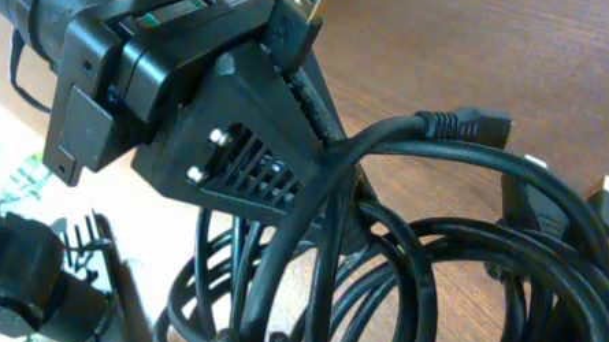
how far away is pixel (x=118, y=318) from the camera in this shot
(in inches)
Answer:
About 16.6 in.
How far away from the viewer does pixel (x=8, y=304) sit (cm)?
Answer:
About 32.8 cm.
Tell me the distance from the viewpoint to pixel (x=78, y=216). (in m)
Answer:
About 0.618 m.
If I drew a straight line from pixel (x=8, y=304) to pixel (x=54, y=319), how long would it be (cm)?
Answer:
About 5.6 cm.
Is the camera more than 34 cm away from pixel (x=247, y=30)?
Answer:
Nope.
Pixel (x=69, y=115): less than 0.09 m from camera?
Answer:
Nope.
